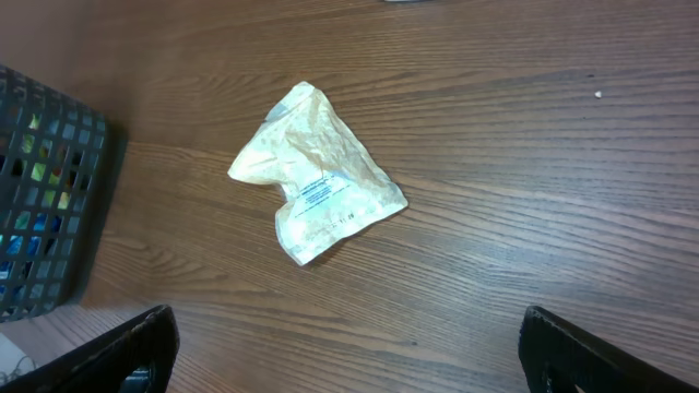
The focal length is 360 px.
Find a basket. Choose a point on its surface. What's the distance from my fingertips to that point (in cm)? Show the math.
Where the fingertips would meet: at (345, 324), depth ≈ 9.5 cm
Basket: at (61, 146), depth ≈ 53.6 cm
Forward = object depth - fingertip depth = 53.6 - 9.5 = 44.1 cm
Right of the fingertips ≈ -43.5 cm
Down from the fingertips ≈ -10.8 cm
Total distance = √(forward² + right² + down²) = √(44.1² + (-43.5)² + (-10.8)²) = 62.9 cm
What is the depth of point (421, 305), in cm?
34.3
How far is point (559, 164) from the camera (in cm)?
31.3
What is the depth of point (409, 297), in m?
0.350
